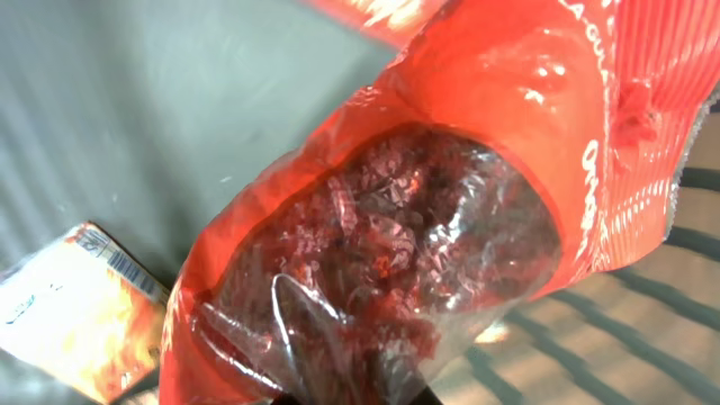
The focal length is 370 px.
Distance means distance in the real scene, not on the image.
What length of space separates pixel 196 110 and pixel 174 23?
0.039 meters

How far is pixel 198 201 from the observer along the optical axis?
0.620 feet

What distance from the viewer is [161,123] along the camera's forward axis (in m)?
0.173

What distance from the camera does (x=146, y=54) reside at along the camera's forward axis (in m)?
0.162

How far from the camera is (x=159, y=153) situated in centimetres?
17.6

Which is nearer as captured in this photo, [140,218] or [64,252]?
[64,252]

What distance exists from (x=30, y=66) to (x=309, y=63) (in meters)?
0.118

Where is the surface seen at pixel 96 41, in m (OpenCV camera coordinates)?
(-0.113, -0.070, 0.155)

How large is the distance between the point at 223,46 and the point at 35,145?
0.305ft

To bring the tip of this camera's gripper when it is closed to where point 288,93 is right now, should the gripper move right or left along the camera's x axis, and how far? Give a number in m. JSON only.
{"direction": "left", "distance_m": 0.036}

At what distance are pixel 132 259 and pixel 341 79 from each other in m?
0.141

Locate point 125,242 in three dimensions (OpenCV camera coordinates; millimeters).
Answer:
(-119, 20, 183)

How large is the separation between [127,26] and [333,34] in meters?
0.092

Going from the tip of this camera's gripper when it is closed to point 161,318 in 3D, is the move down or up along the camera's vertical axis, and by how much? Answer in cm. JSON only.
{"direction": "down", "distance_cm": 2.2}

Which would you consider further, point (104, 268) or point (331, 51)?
point (331, 51)

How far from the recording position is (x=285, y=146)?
0.640 feet

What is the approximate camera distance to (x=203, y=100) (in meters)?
0.176

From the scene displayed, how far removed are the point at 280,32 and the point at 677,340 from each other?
0.235 meters

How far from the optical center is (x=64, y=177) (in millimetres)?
166

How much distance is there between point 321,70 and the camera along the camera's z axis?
18.9cm

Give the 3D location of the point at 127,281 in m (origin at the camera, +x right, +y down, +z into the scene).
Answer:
(-0.107, 0.036, 0.166)

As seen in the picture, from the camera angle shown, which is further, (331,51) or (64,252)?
(331,51)

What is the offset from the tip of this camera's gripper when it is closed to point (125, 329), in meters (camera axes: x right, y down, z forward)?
(-0.109, 0.025, 0.073)

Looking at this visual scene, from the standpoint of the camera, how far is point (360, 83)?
0.198 metres

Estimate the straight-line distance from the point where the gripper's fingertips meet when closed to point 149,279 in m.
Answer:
0.136
